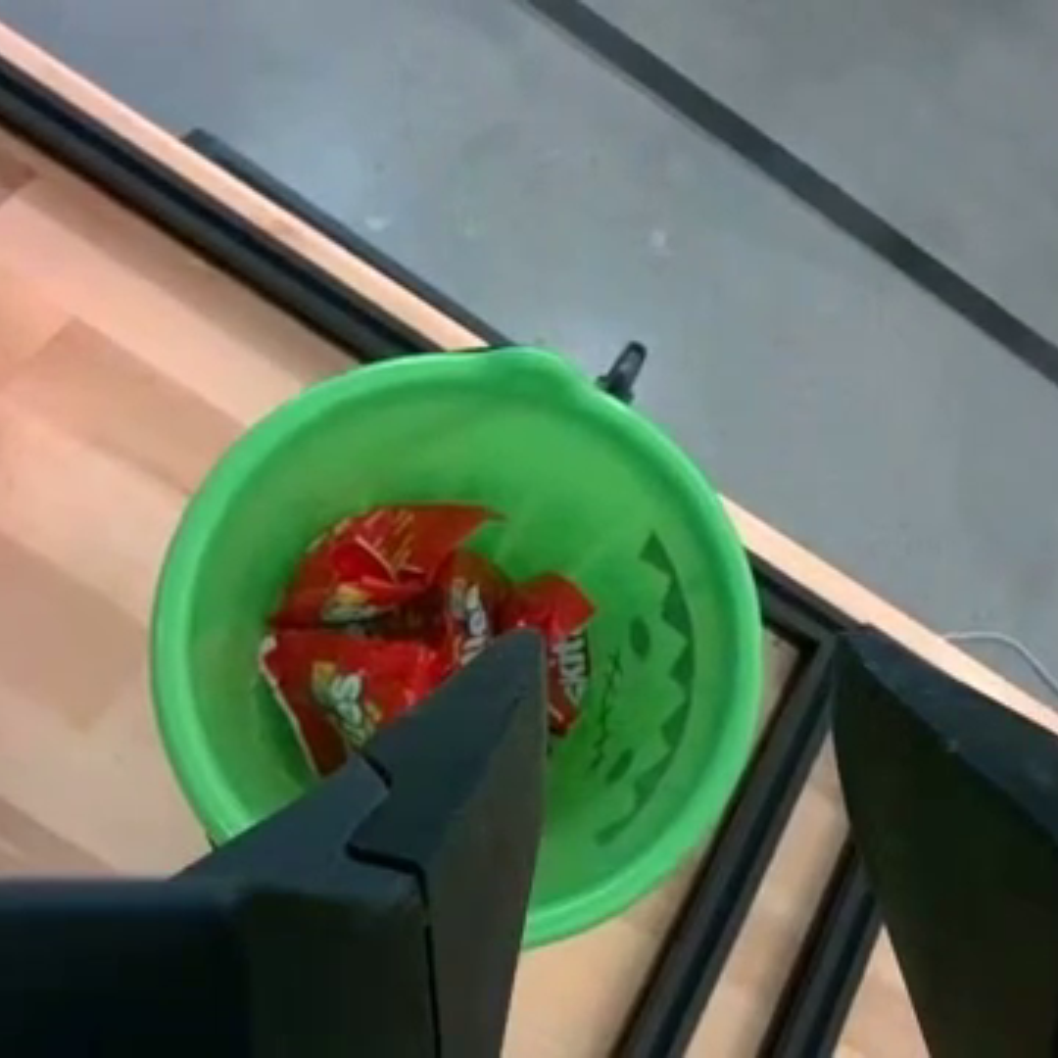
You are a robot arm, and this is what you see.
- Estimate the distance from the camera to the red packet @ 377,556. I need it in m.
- 0.314 m.
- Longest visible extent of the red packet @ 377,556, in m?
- 0.074 m.
